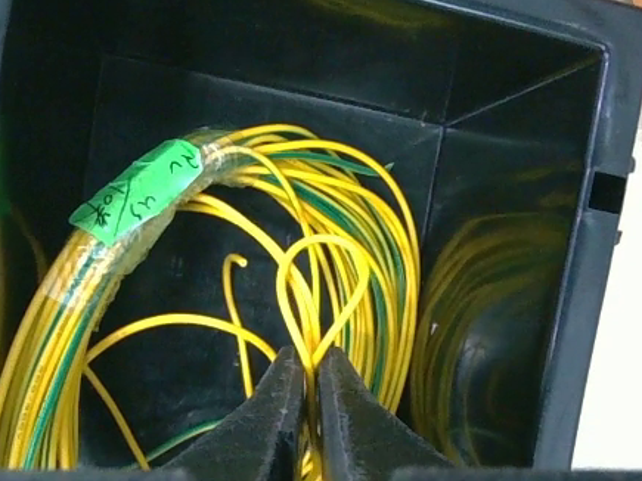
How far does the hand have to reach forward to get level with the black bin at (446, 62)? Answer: 4.3 cm.
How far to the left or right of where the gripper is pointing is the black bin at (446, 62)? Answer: Right: 2.9 cm.
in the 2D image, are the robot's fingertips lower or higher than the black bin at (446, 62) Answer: Lower.
